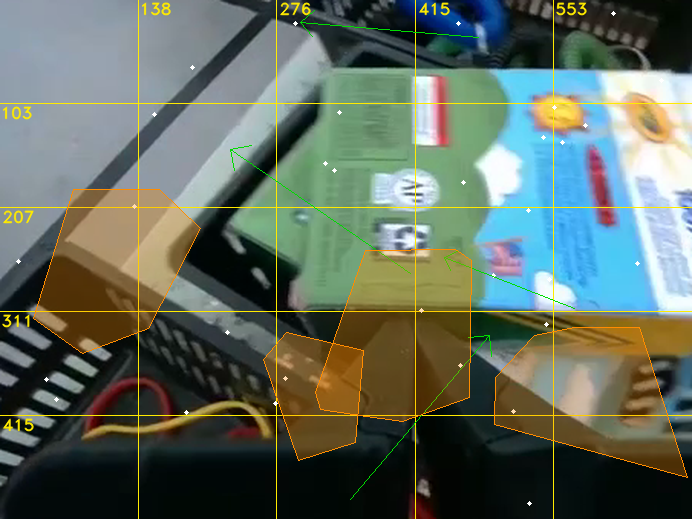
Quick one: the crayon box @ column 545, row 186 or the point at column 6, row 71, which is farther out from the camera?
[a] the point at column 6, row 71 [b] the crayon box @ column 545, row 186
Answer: a
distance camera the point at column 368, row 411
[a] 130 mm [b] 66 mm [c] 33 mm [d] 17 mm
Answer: b
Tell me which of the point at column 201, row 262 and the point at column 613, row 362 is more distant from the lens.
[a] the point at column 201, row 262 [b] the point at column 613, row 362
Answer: a
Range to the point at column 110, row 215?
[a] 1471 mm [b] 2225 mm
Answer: a
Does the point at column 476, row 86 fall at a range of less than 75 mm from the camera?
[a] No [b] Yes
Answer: a
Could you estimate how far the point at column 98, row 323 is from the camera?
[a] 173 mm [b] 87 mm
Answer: a
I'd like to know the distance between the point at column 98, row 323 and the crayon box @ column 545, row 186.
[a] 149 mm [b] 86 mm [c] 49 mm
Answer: a
